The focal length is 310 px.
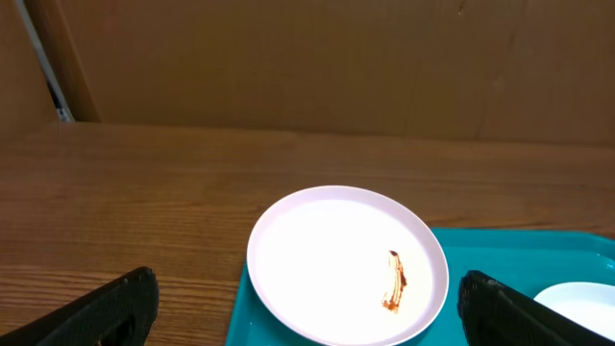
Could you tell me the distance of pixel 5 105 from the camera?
0.542m

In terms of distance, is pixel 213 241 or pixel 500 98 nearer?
pixel 213 241

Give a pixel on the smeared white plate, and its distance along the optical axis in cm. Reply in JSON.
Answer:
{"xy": [347, 264], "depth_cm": 30.9}

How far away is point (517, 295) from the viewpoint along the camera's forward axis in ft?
0.245

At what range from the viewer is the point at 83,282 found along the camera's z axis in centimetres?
29.3

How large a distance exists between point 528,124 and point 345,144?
14.04 inches

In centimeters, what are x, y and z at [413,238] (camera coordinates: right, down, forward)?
(10.7, 6.6, 32.1)

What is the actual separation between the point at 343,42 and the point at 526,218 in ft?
1.252

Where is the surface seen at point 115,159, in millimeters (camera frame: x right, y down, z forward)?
(-313, -25, 499)

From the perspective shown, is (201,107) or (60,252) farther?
(201,107)

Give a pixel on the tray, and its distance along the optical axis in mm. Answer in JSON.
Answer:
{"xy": [538, 255], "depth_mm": 341}

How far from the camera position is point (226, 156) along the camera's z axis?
521 millimetres

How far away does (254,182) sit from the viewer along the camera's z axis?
0.453 metres

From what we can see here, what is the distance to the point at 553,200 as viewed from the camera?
0.438 m

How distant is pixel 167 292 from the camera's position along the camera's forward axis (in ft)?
0.940

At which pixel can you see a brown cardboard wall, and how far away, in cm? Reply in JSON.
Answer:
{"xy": [307, 58], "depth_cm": 55.0}

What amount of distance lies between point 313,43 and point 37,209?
1.519 feet

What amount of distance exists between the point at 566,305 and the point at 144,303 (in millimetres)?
342

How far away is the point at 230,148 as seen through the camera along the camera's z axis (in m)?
0.547

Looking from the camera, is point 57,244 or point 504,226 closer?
point 57,244
